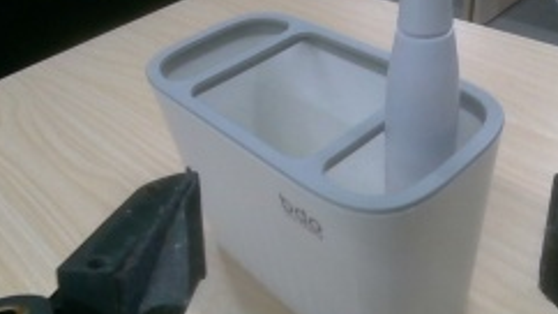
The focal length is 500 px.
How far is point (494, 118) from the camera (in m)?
0.170
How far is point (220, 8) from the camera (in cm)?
54.5
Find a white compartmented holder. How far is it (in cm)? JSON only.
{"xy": [358, 252], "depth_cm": 15.9}
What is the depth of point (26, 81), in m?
0.456
